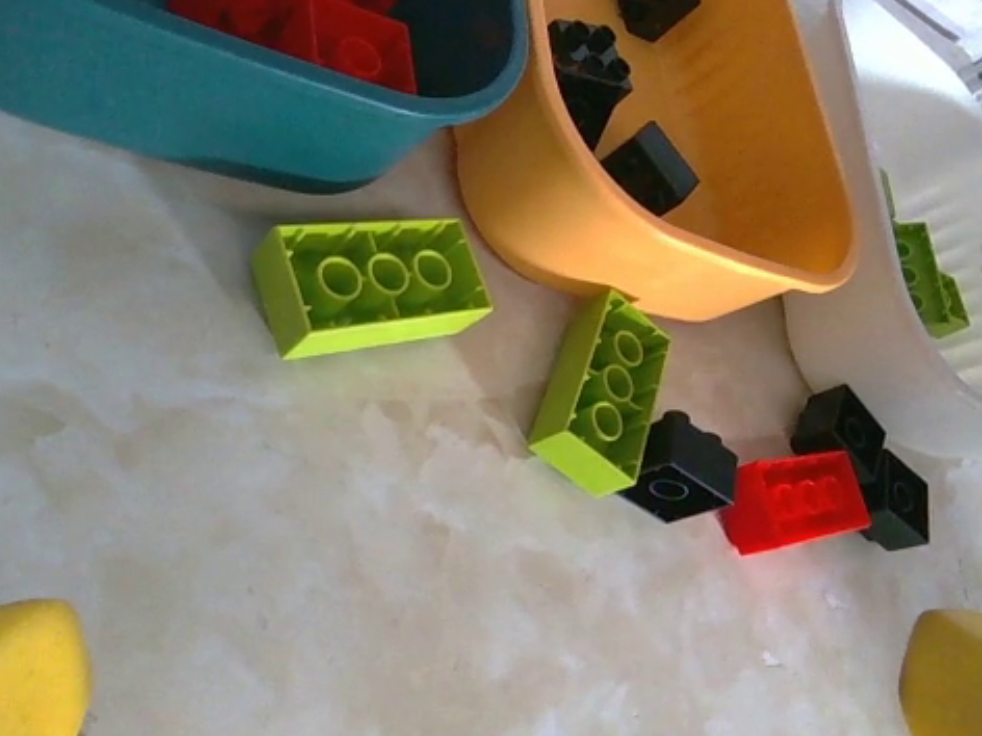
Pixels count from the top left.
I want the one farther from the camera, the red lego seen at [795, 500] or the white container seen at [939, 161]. the white container
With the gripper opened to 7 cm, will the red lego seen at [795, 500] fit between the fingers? yes
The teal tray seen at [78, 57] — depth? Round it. about 18 cm
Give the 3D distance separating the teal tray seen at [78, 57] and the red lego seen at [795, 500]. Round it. about 27 cm
